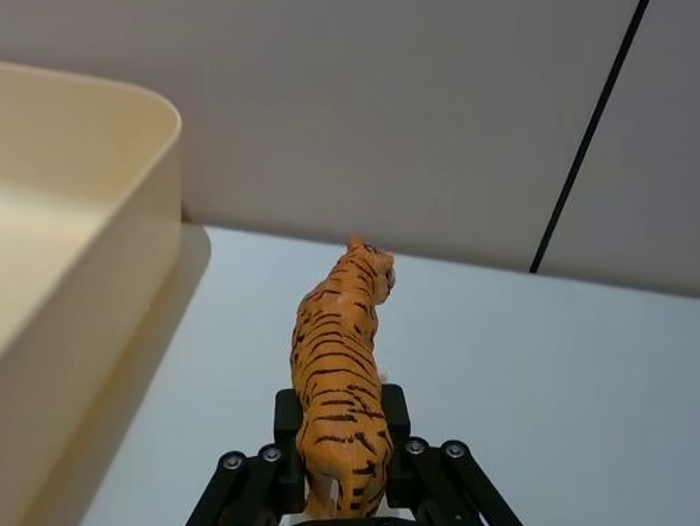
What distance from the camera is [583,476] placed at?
0.764 feet

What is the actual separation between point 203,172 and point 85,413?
15.5 centimetres

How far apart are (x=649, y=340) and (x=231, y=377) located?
224 mm

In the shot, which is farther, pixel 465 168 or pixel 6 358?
pixel 465 168

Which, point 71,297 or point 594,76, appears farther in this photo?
point 594,76

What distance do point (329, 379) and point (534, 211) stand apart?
19.6 centimetres

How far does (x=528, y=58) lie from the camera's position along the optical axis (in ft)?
0.848

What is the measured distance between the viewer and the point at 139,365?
242mm

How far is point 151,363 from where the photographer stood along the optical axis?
0.244m

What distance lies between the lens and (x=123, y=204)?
7.79 inches

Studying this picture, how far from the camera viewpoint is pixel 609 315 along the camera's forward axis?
12.36 inches

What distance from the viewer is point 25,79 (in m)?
0.273

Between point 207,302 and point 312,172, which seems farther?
point 312,172

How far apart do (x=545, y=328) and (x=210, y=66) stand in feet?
0.726

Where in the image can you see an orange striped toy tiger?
(338, 374)

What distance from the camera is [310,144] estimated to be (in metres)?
0.297

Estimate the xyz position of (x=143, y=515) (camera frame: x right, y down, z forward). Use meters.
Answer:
(-0.076, 0.092, 0.193)

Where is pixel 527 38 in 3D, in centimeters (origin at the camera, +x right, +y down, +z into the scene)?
(7.9, -10.0, 25.4)
